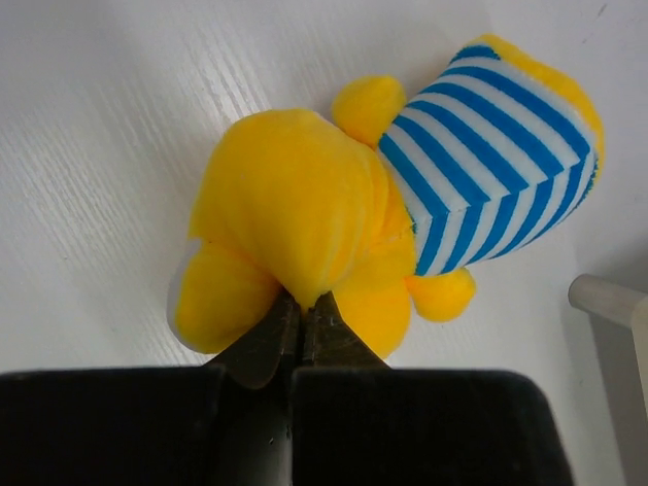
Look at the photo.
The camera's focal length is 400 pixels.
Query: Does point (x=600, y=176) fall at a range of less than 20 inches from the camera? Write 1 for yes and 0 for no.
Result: 1
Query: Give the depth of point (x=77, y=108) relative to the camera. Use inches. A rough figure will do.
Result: 7 inches.
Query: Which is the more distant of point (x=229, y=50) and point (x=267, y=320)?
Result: Point (x=229, y=50).
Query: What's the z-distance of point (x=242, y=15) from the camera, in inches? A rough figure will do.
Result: 7 inches.
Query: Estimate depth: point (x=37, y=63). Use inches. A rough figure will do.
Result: 6 inches.
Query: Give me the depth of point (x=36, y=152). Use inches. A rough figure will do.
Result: 7 inches.
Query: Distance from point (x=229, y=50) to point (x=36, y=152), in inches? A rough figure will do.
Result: 4 inches.
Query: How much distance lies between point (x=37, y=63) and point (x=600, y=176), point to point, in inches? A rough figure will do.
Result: 12 inches.
